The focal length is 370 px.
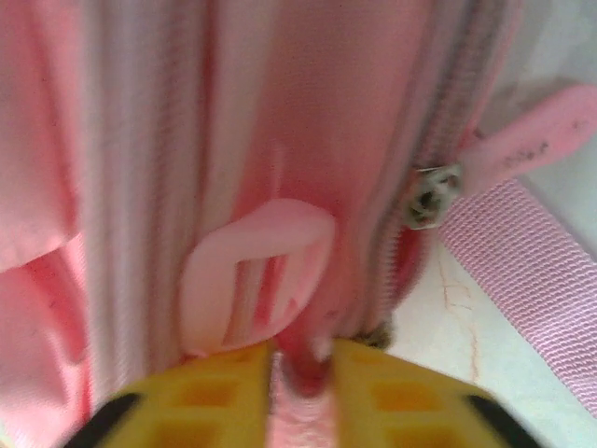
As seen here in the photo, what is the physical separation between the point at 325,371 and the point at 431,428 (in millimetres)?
38

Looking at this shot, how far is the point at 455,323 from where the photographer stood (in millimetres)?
109

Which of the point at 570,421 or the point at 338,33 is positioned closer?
the point at 338,33

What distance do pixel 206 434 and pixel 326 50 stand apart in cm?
7.1

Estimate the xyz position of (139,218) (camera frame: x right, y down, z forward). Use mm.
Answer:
(-30, -1, 69)

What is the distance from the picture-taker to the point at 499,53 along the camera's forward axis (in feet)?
0.234

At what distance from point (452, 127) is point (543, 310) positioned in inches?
2.08

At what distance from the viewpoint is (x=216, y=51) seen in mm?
63

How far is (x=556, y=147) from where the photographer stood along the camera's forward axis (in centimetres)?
7.5

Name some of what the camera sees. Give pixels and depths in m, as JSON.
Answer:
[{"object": "zip", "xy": [426, 194], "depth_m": 0.083}]

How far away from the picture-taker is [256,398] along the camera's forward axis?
0.064 m

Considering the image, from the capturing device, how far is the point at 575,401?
0.093 m

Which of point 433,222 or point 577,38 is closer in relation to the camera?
point 577,38

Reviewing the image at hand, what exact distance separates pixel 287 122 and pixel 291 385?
2.50 inches

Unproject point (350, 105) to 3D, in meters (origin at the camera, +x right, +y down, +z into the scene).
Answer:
(0.011, -0.024, 0.075)

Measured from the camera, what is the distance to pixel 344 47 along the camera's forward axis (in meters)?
0.069

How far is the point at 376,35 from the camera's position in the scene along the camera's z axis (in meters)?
0.068
